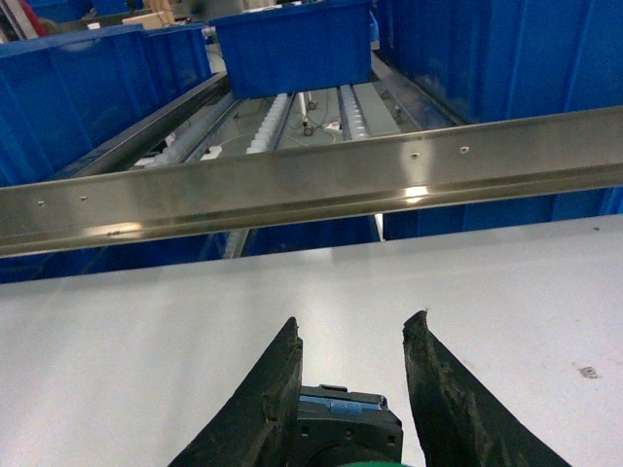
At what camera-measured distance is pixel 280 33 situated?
826mm

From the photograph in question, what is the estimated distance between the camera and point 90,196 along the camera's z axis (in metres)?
0.479

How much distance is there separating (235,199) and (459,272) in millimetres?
300

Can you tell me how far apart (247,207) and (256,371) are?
42.0 centimetres

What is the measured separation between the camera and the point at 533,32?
1.305 ft

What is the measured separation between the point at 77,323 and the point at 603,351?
0.631 meters

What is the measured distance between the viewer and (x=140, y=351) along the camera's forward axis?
47.7cm

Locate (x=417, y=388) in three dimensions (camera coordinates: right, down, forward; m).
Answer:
(0.023, 0.033, 0.088)

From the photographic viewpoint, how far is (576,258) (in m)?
0.497

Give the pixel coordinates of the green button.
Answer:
(364, 464)

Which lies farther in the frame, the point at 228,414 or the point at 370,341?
the point at 370,341

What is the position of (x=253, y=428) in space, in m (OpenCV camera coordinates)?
(-0.010, 0.031, 0.065)

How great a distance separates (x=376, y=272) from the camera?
0.521 m

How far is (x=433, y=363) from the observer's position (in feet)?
0.262

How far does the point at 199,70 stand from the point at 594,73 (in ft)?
3.259

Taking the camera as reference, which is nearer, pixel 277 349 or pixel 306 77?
pixel 277 349

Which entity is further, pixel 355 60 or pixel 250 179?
pixel 355 60

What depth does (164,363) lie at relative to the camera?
0.459m
